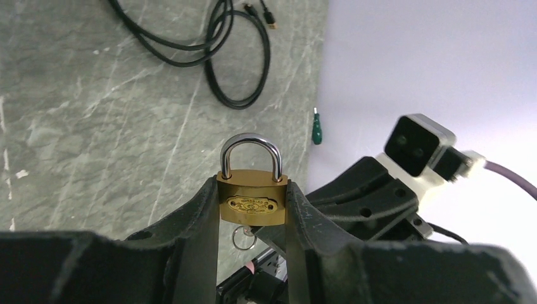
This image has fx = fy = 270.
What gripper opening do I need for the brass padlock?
I'd put it at 36 mm.

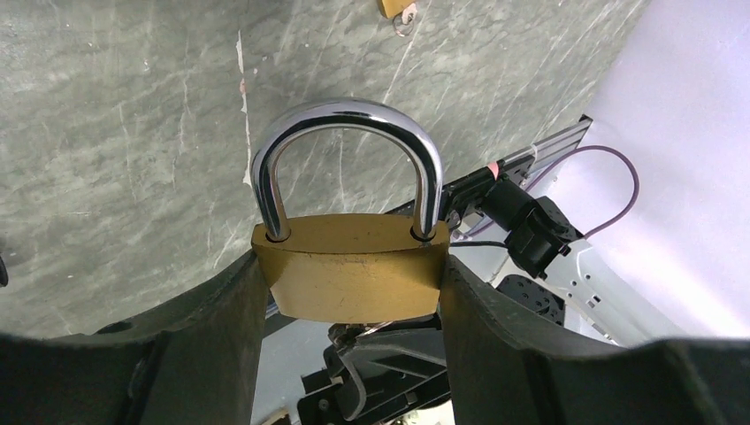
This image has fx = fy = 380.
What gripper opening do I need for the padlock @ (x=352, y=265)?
I'd put it at 55 mm.

